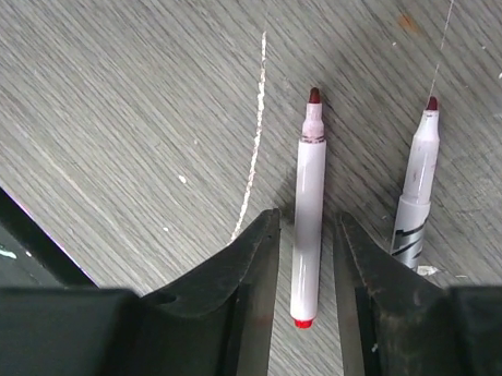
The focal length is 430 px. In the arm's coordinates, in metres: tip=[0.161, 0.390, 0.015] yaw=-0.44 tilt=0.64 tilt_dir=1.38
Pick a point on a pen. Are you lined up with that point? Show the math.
Pen: at (416, 199)
Spot straight below the gripper: (305, 220)
Gap right in the picture ≈ 0.036 m
Gap up in the picture ≈ 0.013 m
Picture right, in the arm's axes = (cos(yaw), sin(yaw)) = (cos(-0.44), sin(-0.44)) = (0.905, -0.426)
Picture up, in the arm's axes = (-sin(yaw), cos(yaw)) = (0.426, 0.905)
Move = gap right × picture right + gap up × picture up = 0.036 × (0.905, -0.426) + 0.013 × (0.426, 0.905) = (0.038, -0.004) m
New position = tip + move = (0.161, 0.390) + (0.038, -0.004) = (0.199, 0.386) m
Distance to move = √(0.038² + (-0.004)²) = 0.038 m
Lined up (within 0.02 m)? 0.038 ≥ 0.02, so no
